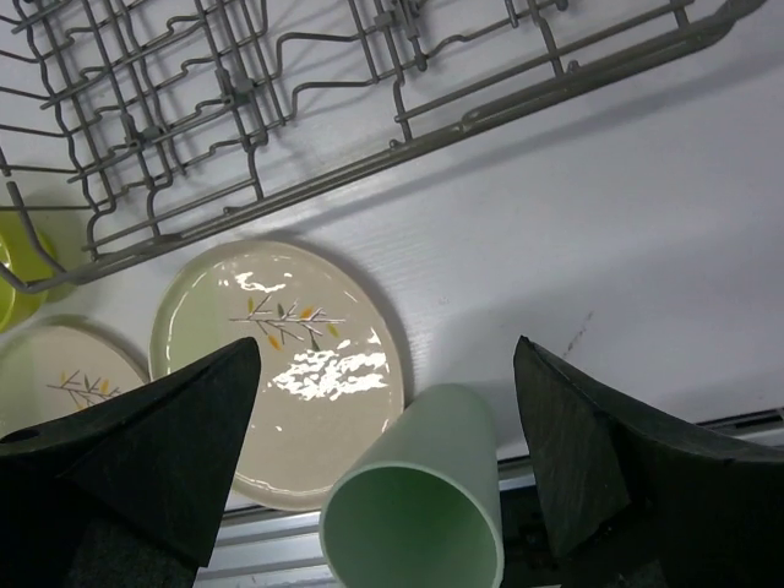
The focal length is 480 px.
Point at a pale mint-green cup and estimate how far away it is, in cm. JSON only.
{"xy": [412, 517], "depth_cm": 27.5}
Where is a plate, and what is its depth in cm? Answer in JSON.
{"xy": [331, 386], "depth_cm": 34.7}
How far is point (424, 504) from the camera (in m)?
0.286
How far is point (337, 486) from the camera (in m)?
0.218
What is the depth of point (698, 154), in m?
0.270
